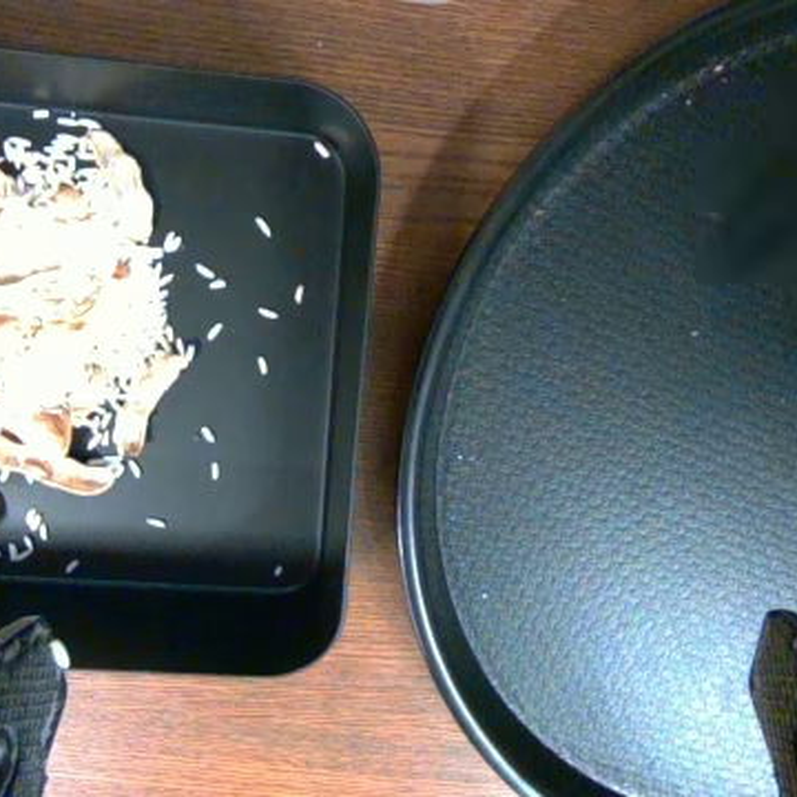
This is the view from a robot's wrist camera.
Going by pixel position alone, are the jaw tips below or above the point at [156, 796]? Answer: above
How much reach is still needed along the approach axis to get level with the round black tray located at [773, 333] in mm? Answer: 181
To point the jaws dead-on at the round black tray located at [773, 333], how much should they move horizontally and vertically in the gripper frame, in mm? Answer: 135 right; 23 down
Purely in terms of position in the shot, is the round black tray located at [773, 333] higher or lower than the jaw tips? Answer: higher
